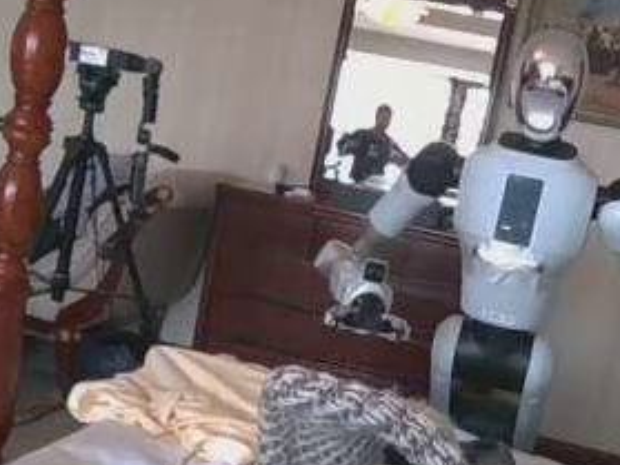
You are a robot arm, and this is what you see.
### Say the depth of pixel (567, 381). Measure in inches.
138.2 in.

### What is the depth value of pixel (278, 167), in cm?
379.8 cm.

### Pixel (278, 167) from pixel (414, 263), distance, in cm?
86.7 cm.

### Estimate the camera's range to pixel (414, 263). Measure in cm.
322.5 cm.

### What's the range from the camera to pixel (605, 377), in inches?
136.2 in.

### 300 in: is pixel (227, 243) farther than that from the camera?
Nope.

